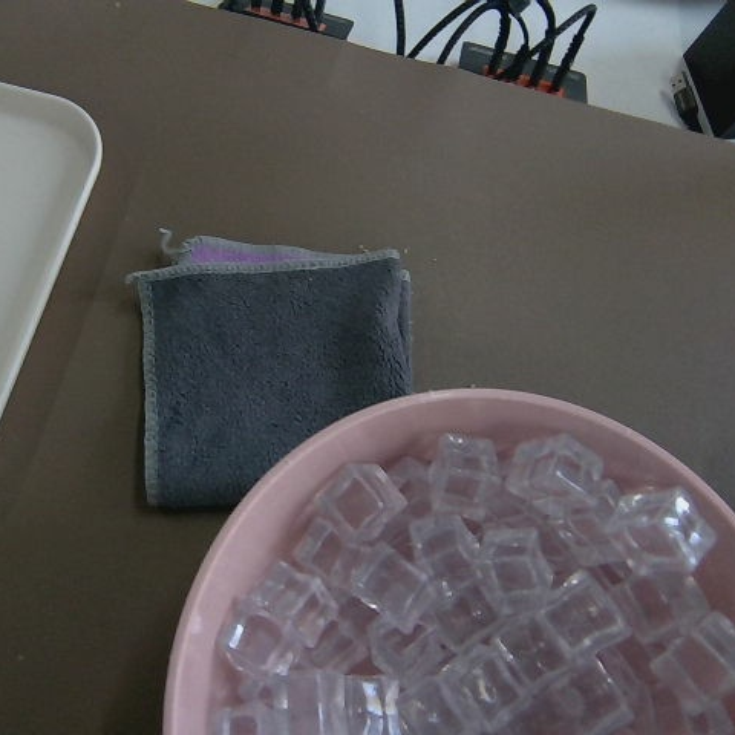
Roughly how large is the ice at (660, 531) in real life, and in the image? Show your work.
Physical span ≈ 3.1 cm
Opposite edges: (635, 494), (688, 571)
Span in pixels = √((688 − 635)² + (571 − 494)²) = 93 px
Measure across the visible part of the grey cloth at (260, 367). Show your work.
Physical span ≈ 12.3 cm
Opposite edges: (144, 377), (408, 356)
Span in pixels = √((408 − 144)² + (377 − 356)²) = 265 px
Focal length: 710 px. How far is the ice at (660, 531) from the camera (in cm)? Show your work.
Distance from the camera = focal length × physical span ÷ span in pixels = 710 × 3.1 ÷ 93 = 23.7 cm
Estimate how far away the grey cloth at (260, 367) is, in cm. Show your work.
Distance from the camera = focal length × physical span ÷ span in pixels = 710 × 12.3 ÷ 265 = 33.0 cm
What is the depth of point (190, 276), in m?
0.338
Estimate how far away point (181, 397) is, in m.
0.323
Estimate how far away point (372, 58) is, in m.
0.401
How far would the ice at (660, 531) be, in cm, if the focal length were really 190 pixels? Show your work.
Distance from the camera = focal length × physical span ÷ span in pixels = 190 × 3.1 ÷ 93 = 6.3 cm
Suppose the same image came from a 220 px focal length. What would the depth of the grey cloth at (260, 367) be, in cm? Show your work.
Distance from the camera = focal length × physical span ÷ span in pixels = 220 × 12.3 ÷ 265 = 10.2 cm
